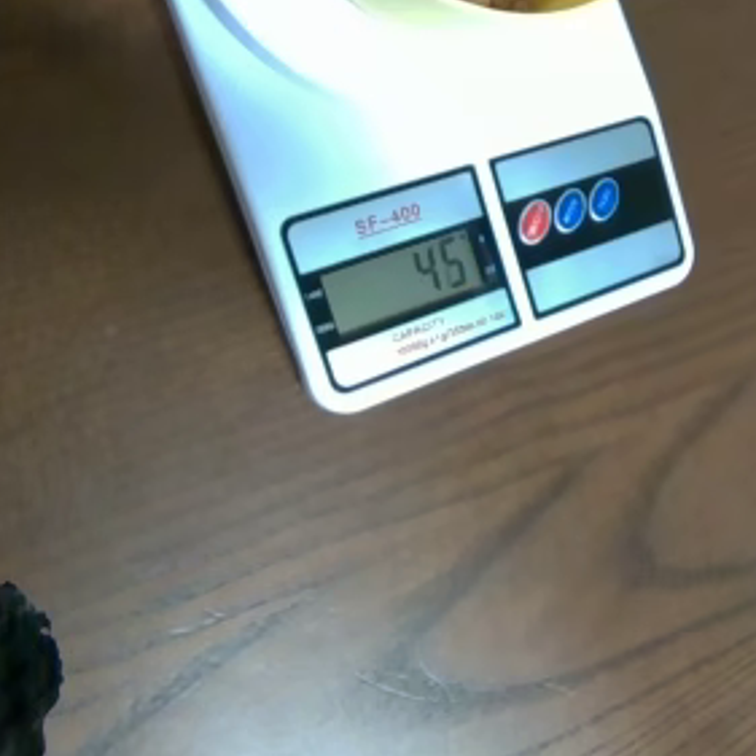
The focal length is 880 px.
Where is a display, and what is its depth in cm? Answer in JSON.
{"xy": [404, 278], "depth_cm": 27.6}
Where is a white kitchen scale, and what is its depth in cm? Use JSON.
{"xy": [447, 157], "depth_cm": 28.2}
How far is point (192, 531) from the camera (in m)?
0.261
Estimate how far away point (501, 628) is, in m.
0.295
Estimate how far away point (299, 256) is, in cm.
26.2
